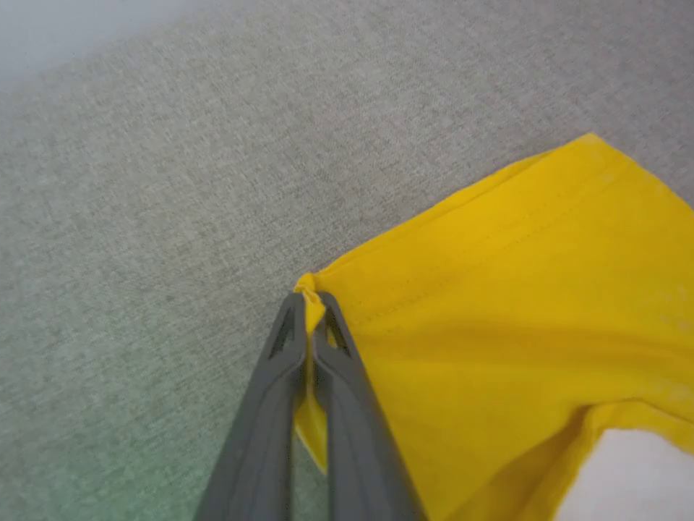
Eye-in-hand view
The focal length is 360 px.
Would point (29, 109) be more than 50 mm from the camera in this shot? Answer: yes
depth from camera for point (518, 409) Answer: about 101 mm
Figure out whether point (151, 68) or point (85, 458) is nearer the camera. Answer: point (85, 458)
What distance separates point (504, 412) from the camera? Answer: about 100 mm
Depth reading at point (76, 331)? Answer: about 95 mm
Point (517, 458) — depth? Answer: about 98 mm
